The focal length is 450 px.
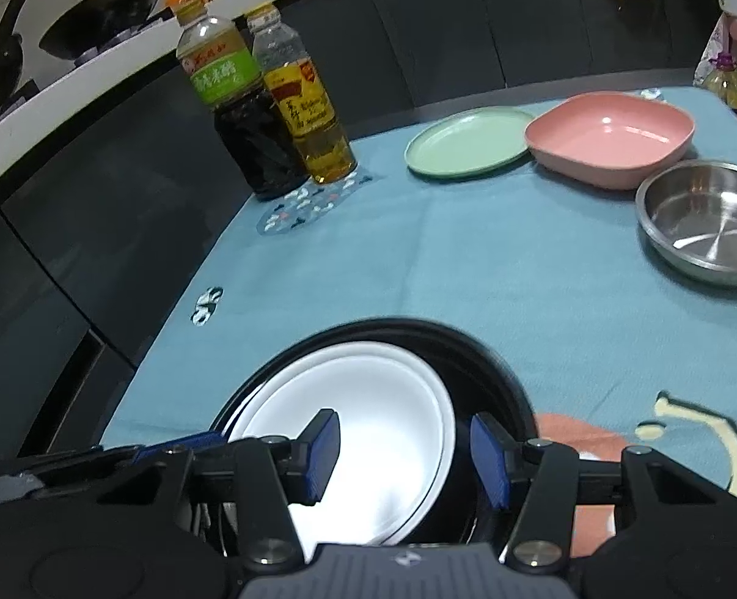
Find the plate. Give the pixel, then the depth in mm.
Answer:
(363, 400), 190 mm

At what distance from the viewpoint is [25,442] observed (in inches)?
14.07

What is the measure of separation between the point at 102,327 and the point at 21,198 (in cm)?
18.2

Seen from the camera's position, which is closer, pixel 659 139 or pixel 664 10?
pixel 659 139

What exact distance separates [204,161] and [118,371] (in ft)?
1.154

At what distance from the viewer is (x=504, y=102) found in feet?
5.311

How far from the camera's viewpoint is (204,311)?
0.413 m

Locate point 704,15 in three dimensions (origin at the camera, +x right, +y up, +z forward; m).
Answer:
(1.182, 1.051, 1.058)

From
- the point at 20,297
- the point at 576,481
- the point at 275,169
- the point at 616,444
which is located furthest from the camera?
the point at 275,169

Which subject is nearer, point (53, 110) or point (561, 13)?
point (53, 110)

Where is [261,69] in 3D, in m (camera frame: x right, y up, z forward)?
(-0.114, 0.238, 0.420)

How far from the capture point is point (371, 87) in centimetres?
133.2

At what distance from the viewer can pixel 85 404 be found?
0.438 m

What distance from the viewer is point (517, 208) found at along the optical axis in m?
0.340

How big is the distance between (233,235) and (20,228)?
0.832 feet

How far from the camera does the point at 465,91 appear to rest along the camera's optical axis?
1640 mm

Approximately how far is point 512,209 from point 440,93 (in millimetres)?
1532

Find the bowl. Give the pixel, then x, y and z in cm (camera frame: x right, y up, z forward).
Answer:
(478, 363), at (4.3, -2.5, 17.5)

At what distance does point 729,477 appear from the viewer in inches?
5.69
